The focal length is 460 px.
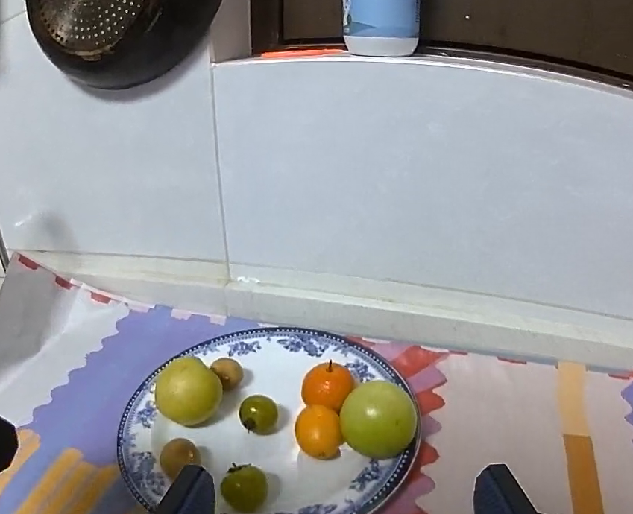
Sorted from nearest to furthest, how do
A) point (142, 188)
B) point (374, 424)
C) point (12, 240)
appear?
1. point (374, 424)
2. point (142, 188)
3. point (12, 240)

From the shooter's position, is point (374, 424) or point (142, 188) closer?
point (374, 424)

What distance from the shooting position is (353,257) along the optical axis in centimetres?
39.2

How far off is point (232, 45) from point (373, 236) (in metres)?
0.213

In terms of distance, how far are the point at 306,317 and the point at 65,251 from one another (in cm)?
31.3

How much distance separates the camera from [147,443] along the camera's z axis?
29.0cm

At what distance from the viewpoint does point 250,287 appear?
0.425 meters

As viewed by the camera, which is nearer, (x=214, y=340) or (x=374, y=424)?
(x=374, y=424)

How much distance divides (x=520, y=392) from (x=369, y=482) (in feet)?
0.517

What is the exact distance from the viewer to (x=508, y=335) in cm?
35.7

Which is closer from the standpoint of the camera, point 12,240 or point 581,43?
point 581,43

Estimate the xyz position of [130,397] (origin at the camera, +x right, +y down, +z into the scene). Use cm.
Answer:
(-15.7, 11.1, 34.8)

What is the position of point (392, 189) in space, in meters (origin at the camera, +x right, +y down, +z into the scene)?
(0.059, -0.054, 0.357)

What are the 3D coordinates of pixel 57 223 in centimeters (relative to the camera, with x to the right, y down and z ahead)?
(-30.3, -5.2, 48.1)

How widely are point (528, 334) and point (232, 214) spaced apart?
10.92 inches

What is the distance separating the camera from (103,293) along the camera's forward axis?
18.40 inches

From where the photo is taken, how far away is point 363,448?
26.6 cm

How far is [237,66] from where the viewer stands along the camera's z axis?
35.1 centimetres

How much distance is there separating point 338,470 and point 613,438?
0.219 meters

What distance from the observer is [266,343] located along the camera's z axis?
0.395m

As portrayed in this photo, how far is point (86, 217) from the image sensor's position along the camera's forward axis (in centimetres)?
46.3

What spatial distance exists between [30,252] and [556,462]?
61.5cm

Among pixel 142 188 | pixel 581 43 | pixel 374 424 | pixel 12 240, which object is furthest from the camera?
pixel 12 240
